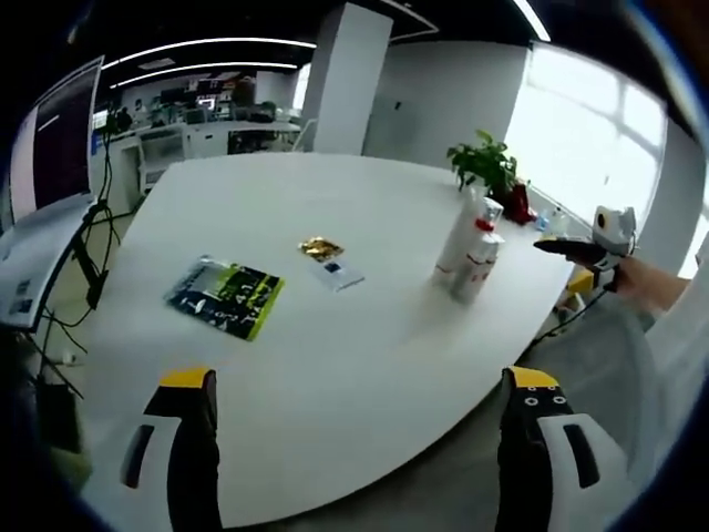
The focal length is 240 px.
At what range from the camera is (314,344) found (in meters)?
0.268

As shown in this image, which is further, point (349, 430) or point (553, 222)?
point (553, 222)

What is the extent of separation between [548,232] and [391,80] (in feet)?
10.905

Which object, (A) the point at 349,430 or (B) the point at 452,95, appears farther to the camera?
(B) the point at 452,95

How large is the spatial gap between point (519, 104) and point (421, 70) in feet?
5.015

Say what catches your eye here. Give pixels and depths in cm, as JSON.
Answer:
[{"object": "potted plant", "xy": [485, 166], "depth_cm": 88.9}]

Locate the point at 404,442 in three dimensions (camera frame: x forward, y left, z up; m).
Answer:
(0.187, -0.046, -0.180)

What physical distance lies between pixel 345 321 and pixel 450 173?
164.3cm

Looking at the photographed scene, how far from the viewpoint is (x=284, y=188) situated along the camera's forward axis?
63.5 centimetres

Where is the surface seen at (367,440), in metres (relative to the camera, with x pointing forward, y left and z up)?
(0.185, -0.008, -0.171)

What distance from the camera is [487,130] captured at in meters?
2.051

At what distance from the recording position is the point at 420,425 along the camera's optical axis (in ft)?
0.674

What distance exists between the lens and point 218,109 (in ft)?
10.672

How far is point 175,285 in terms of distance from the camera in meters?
0.274

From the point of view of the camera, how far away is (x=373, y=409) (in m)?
0.215

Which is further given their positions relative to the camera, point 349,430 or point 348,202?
point 348,202

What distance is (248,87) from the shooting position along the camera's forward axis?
2.836 meters

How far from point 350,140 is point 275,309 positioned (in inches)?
122.27
